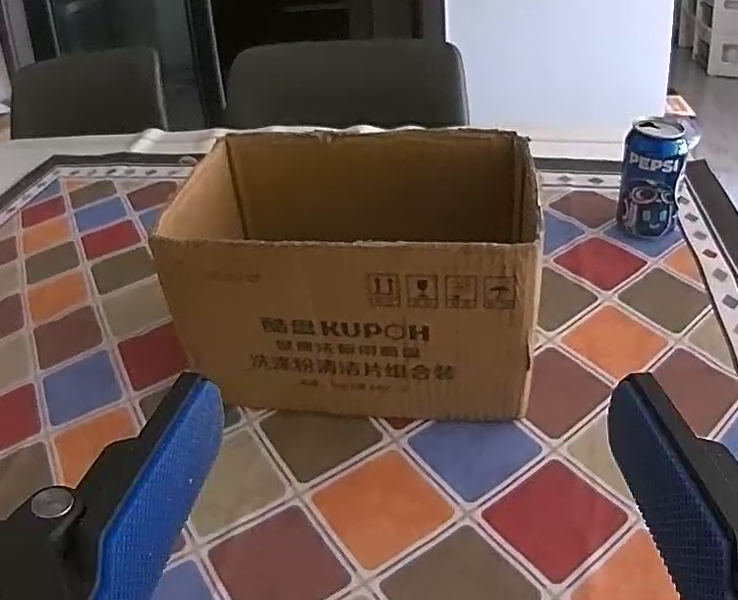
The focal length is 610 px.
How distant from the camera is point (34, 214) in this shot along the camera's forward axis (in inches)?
28.41

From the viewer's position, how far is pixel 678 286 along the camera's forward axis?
490 millimetres

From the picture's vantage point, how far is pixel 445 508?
35.4 cm

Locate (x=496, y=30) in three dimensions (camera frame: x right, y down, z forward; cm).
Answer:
(32.0, -67.5, 140.0)

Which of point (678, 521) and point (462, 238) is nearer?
point (678, 521)

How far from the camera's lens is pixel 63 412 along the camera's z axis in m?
0.440

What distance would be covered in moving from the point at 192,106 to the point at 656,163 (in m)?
1.654

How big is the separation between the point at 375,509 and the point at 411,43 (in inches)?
27.03

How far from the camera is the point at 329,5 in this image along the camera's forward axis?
10.729 feet

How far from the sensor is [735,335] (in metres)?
0.430

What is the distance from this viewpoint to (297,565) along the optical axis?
0.332 meters

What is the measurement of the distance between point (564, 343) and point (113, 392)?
0.359 m

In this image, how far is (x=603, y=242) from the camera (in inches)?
21.94

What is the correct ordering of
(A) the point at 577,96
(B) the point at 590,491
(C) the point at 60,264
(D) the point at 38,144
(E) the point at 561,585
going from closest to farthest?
(E) the point at 561,585 < (B) the point at 590,491 < (C) the point at 60,264 < (D) the point at 38,144 < (A) the point at 577,96

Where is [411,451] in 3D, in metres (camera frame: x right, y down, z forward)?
(0.027, 0.101, 0.392)

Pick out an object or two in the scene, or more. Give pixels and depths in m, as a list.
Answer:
- checkered tablecloth [408,597]: 0.310 m
- Pepsi can [653,179]: 0.510 m
- cardboard box [354,282]: 0.336 m

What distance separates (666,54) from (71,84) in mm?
1413

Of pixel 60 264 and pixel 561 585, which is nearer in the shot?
pixel 561 585
